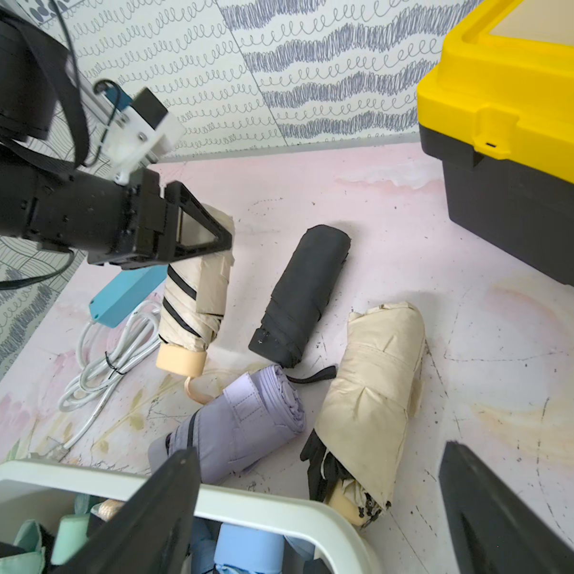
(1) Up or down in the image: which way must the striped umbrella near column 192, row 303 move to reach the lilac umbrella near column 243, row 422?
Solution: down
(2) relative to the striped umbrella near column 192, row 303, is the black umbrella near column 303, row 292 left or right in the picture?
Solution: right
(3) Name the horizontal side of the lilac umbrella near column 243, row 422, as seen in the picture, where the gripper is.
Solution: right
